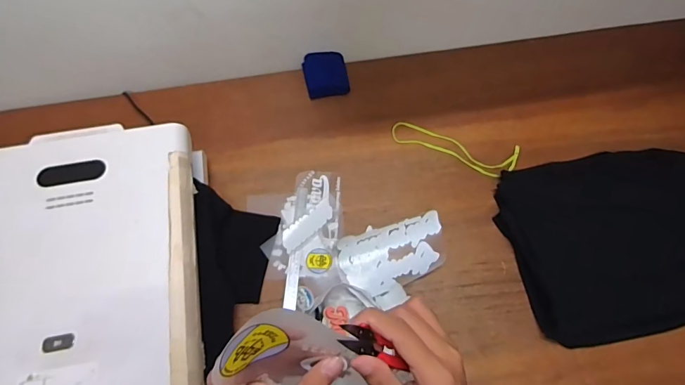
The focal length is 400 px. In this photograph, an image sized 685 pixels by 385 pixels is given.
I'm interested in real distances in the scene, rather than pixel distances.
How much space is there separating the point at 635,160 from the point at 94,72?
1.313m

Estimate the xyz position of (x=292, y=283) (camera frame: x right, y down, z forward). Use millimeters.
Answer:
(-105, 192, 840)

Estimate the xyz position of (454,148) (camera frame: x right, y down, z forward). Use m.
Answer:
(0.276, -0.108, 0.977)

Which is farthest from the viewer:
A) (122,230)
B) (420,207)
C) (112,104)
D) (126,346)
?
(112,104)

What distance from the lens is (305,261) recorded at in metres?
0.859

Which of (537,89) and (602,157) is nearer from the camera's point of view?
(602,157)

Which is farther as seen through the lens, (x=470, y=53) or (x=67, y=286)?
(x=470, y=53)

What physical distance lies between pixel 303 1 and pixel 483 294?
2.741 feet

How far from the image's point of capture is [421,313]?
12.43 inches

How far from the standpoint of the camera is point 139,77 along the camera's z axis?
1043 millimetres

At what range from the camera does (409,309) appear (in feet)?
1.031

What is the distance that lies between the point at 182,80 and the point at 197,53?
84mm

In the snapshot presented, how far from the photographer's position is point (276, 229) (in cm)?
88.4

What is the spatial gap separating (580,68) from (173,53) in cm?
109.3

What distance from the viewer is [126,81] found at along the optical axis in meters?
1.038

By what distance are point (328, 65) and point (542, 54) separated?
0.587m

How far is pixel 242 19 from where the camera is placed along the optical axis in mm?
1026

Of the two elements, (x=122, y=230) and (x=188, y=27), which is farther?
(x=188, y=27)

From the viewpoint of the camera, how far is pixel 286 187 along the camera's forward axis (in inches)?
36.92

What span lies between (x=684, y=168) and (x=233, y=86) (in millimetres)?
1084

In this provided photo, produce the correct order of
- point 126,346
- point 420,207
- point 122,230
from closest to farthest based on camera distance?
point 126,346 < point 122,230 < point 420,207

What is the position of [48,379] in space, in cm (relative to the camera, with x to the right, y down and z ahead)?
(-44.7, 28.5, 60.6)

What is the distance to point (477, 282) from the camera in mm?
841
